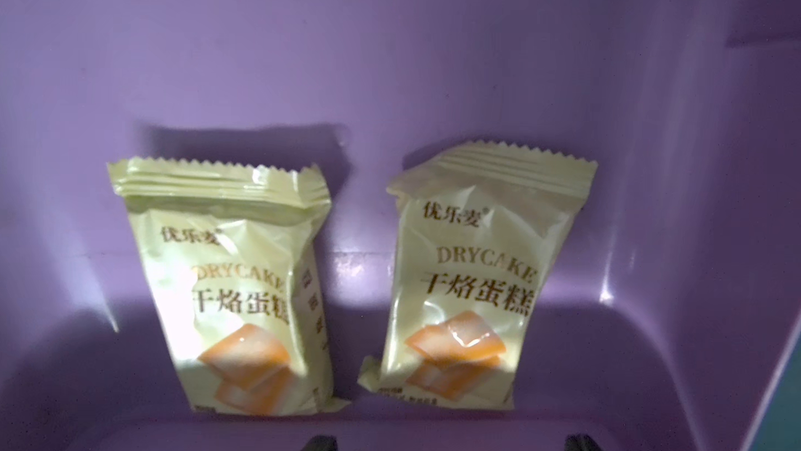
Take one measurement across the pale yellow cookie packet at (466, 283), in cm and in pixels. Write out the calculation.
Real size ≈ 7.6 cm
Opposite edges: (438, 405), (500, 143)
Size in pixels = √((500 − 438)² + (405 − 143)²) = 269 px
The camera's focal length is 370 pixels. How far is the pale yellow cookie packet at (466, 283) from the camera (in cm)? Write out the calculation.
Depth = focal length × real size ÷ size in pixels = 370 × 7.6 ÷ 269 = 10.5 cm
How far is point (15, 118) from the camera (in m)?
0.104
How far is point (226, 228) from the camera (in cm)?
9.7
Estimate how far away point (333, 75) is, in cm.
10.4
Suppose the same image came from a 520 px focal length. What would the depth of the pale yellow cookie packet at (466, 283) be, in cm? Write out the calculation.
Depth = focal length × real size ÷ size in pixels = 520 × 7.6 ÷ 269 = 14.7 cm
